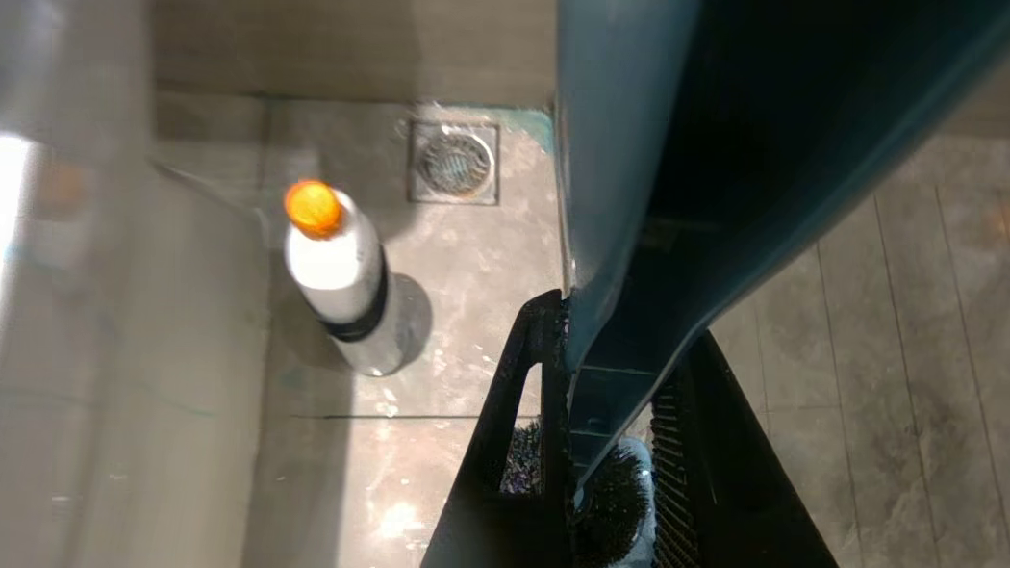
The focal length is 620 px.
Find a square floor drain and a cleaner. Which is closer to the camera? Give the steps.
Square floor drain: at (452, 165), depth ~ 66.4 cm
Cleaner: at (333, 246), depth ~ 38.8 cm
Depths: 38.8 < 66.4
Answer: cleaner
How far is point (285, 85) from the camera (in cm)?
64.2
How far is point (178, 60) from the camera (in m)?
0.605
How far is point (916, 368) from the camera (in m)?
0.655
